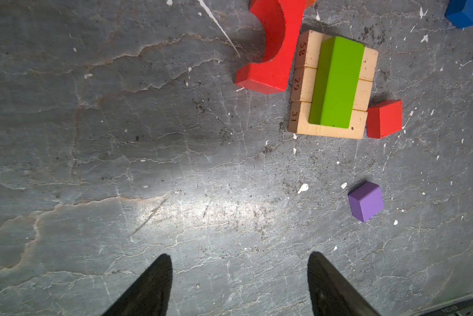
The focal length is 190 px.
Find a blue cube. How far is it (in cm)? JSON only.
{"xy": [465, 5], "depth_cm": 19.6}
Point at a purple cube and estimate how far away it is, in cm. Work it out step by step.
Position in the image: (365, 198)
Endpoints: (357, 188), (375, 214)
Size in pixels = sqrt((375 - 357)**2 + (214 - 188)**2) = 32 px
Real size ~ 3.2 cm
Distance = focal length * real size / size in pixels = 190 * 3.2 / 32 = 19.0 cm
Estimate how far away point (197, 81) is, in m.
0.14
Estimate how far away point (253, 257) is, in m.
0.19
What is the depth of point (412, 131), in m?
0.23
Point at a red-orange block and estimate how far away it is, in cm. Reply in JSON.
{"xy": [384, 120], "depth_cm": 19.1}
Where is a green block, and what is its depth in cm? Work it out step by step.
Position in the image: (340, 59)
Endpoints: (316, 78), (356, 85)
Size in pixels = sqrt((356 - 316)**2 + (85 - 78)**2) = 41 px
Real size ~ 3.3 cm
Distance = focal length * real size / size in pixels = 190 * 3.3 / 41 = 15.3 cm
